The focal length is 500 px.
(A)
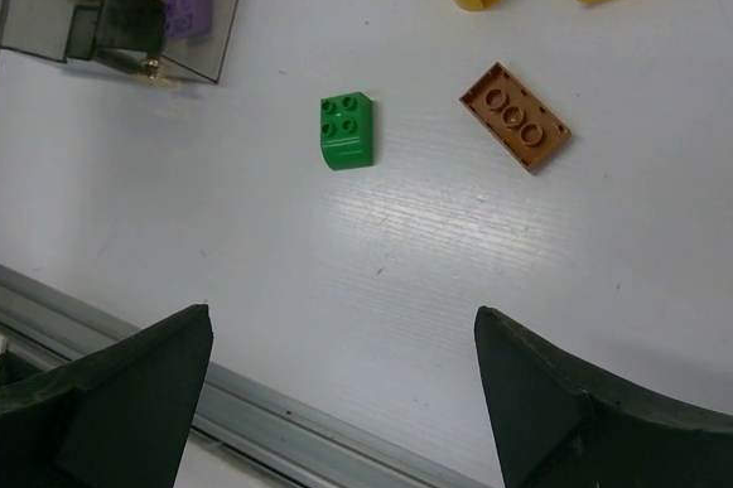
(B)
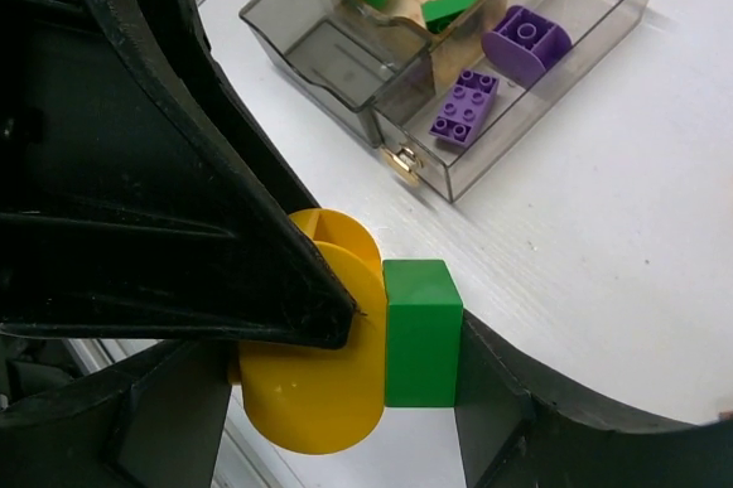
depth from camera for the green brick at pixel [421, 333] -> 12.6 centimetres.
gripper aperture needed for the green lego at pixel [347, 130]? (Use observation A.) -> 3.6 centimetres.
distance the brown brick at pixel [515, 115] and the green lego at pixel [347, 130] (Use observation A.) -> 10.7 centimetres.
